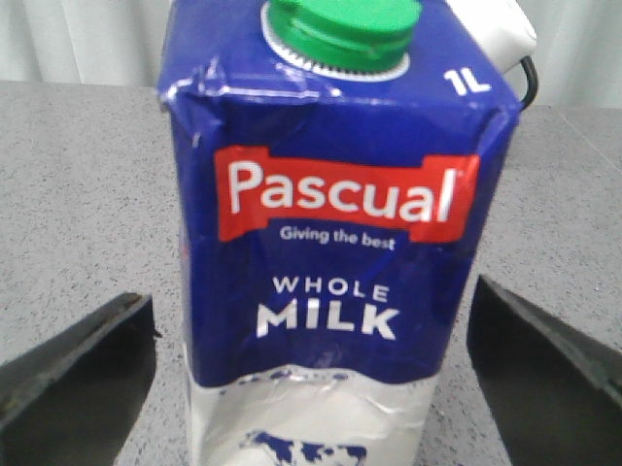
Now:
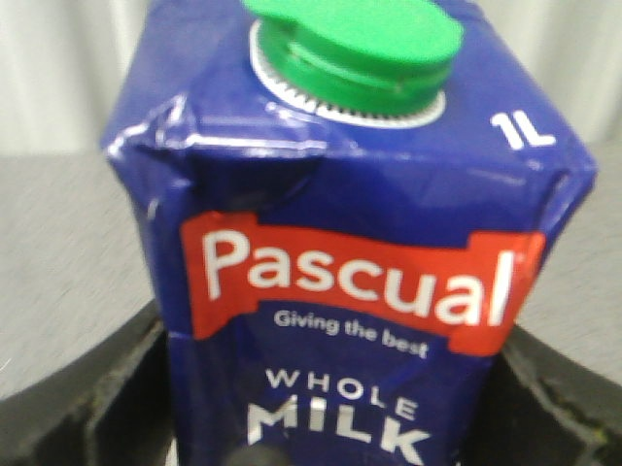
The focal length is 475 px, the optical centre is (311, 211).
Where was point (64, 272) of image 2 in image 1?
[119, 188]
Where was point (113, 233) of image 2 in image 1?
[163, 159]
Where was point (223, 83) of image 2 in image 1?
moved
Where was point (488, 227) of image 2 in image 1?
moved
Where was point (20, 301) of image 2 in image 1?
[80, 210]
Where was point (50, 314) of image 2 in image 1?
[108, 222]
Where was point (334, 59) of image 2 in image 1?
moved
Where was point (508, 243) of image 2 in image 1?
moved
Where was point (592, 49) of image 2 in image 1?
out of view
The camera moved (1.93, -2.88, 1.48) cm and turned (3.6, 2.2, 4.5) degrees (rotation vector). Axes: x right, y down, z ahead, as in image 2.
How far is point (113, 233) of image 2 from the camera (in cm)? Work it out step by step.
Match in image 1: (163, 159)
Lens distortion: small
With the camera's turn undone = (163, 159) rotated by (-3.6, -2.2, -4.5) degrees = (141, 201)
Disparity in y = 201 - 233 = -32 px
Pixels from centre = 201 - 211 = -10 px
Depth = (focal length * move down - pixels from centre * move ahead) / disparity = (475 * (-2.88) - (-10) * 1.48) / (-32) = (-1368 - (-14.8)) / (-32) = -1353.2 / (-32) = 42.3 cm
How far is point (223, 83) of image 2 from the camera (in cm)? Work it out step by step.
Match in image 1: it moved, so can't triangulate
Estimated depth ~ 6.4 cm
